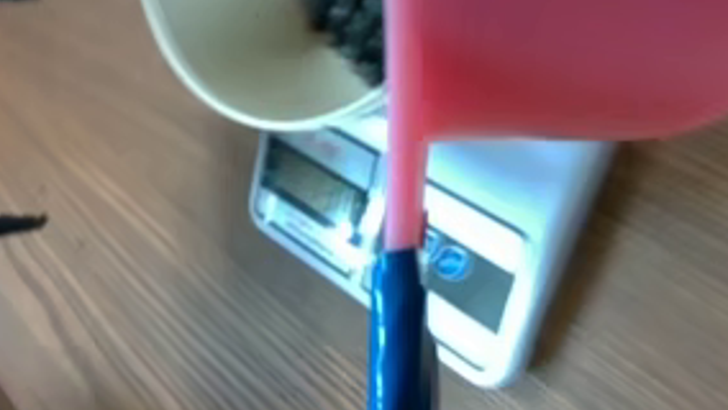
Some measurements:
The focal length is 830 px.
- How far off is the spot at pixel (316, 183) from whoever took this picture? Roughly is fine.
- 0.34 m
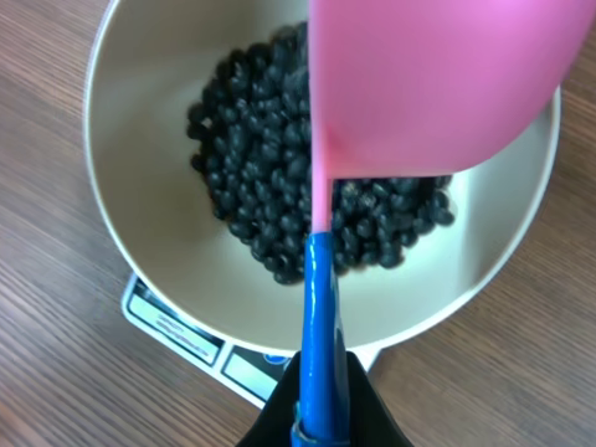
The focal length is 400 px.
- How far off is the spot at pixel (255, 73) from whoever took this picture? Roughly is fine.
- 0.20 m
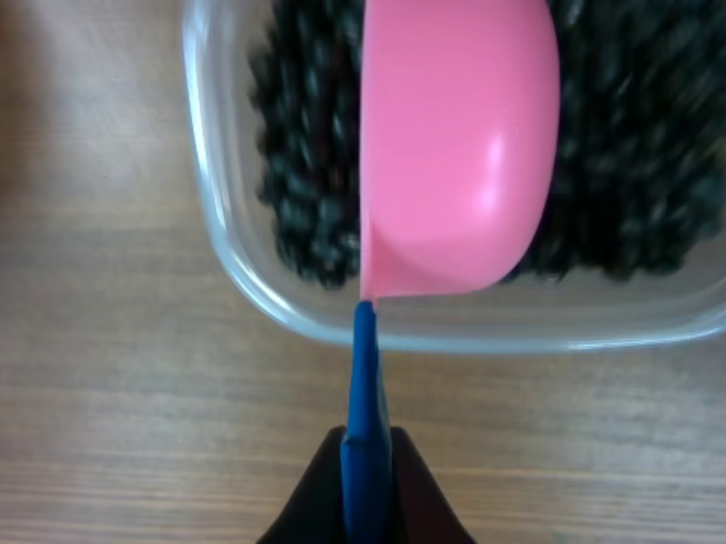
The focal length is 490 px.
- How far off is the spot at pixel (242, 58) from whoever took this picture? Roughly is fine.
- 0.13 m
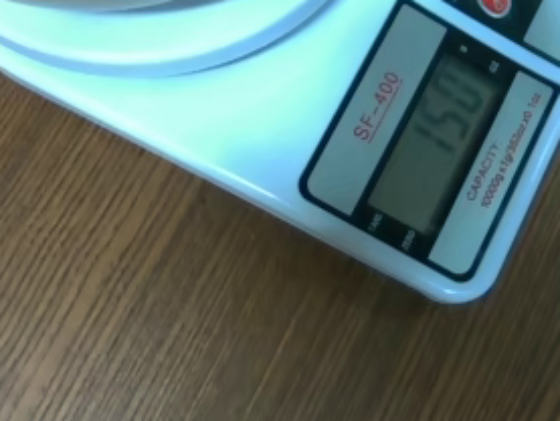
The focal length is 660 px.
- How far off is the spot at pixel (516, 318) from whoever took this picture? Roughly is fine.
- 0.19 m
